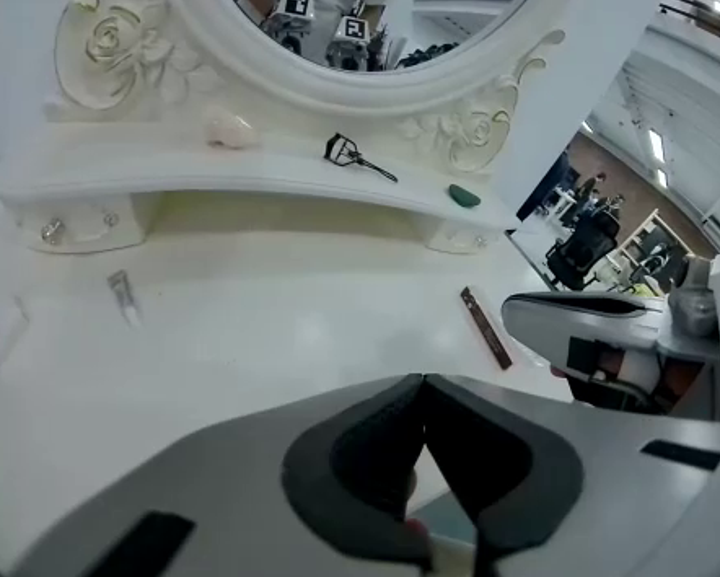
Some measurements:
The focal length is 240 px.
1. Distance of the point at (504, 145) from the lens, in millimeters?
360
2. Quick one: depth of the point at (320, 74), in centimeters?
22.8
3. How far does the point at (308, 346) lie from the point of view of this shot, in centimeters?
23.9
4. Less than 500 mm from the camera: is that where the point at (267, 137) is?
yes
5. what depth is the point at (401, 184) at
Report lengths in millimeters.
308
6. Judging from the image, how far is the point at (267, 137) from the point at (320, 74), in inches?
3.9
